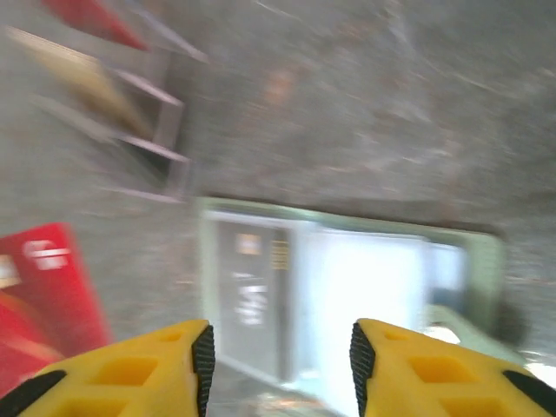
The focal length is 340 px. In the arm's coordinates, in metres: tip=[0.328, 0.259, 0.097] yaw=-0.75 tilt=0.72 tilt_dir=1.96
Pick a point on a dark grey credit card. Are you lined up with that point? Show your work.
Dark grey credit card: at (254, 251)
Going straight down, the gripper lands at: (374, 270)
Offset right in the picture ≈ -0.068 m
Offset up in the picture ≈ -0.005 m, ignoring height (the point only appears above the landing spot because of the viewpoint)
Picture right, in the arm's axes = (cos(yaw), sin(yaw)) = (cos(-0.75), sin(-0.75)) = (0.732, -0.682)
Picture up, in the arm's axes = (-sin(yaw), cos(yaw)) = (0.682, 0.732)
Move = offset right × picture right + offset up × picture up = -0.068 × (0.732, -0.682) + (-0.005) × (0.682, 0.732) = (-0.053, 0.043) m
New position = tip + move = (0.328, 0.259) + (-0.053, 0.043) = (0.275, 0.302) m
Length of the move = √((-0.053)² + 0.043²) = 0.068 m
Lined up (within 0.02 m)? 0.068 ≥ 0.02, so no
